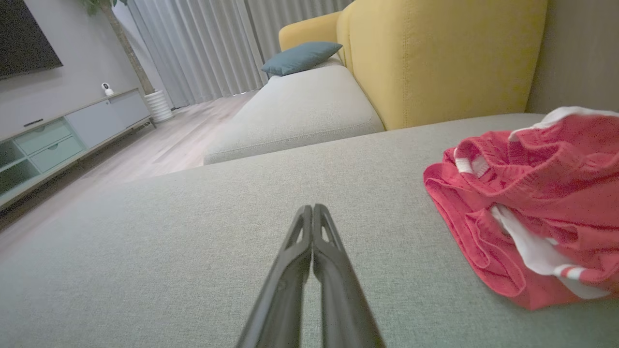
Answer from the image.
Identify the one closer to the camera: the point at (x=435, y=273) or the point at (x=346, y=70). Reply in plain English.
Answer:
The point at (x=435, y=273).
500 cm: is the point at (x=79, y=66) farther than that from the camera? Write 1 for yes and 0 for no.
Answer:
0
Determine whether the point at (x=398, y=13) is located at a distance greater than 100 cm from the camera. Write 1 for yes and 0 for no.
Answer:
0
